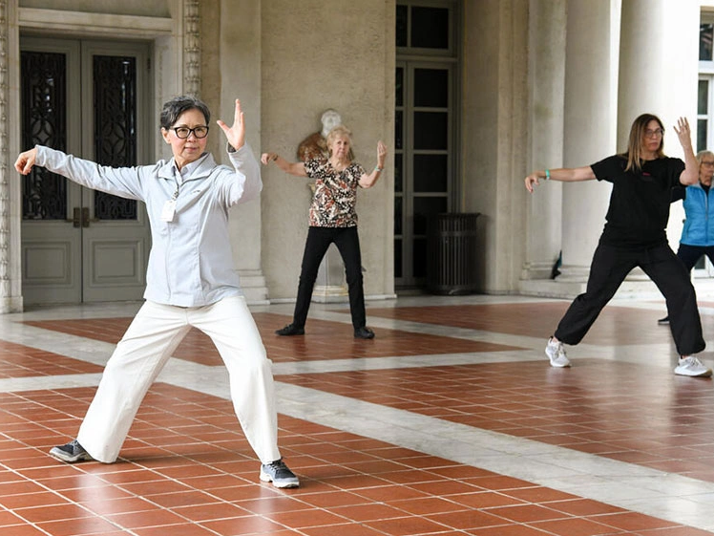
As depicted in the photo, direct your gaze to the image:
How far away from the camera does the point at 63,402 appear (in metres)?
7.25

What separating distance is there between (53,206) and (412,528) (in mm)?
10577

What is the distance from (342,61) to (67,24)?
338 centimetres

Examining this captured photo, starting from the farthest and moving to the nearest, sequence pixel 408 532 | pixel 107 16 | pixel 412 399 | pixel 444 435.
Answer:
pixel 107 16 > pixel 412 399 > pixel 444 435 > pixel 408 532

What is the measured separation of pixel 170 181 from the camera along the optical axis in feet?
17.7

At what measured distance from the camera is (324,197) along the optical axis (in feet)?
34.9

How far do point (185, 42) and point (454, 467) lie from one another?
963 cm

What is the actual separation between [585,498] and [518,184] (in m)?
12.0

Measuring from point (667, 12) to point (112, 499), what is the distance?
12.6m

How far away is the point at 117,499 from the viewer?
4.86 meters

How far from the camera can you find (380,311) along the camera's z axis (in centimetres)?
1386

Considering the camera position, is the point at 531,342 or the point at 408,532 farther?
the point at 531,342

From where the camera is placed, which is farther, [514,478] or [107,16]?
[107,16]

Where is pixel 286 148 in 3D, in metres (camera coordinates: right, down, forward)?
(-0.84, -1.43, 14.90)

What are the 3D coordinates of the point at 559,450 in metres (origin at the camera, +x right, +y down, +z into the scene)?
(0.96, 0.87, 5.90)

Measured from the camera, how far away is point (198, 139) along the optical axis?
17.2ft

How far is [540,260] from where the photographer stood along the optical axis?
16.7 meters

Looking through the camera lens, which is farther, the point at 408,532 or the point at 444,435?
the point at 444,435

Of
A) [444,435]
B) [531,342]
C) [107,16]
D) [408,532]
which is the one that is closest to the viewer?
[408,532]

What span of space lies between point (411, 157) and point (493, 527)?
12509mm

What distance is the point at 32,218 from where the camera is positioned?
14.1 m

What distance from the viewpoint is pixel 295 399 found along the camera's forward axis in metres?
7.37

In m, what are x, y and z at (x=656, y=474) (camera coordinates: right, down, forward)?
(1.30, 0.90, 5.40)
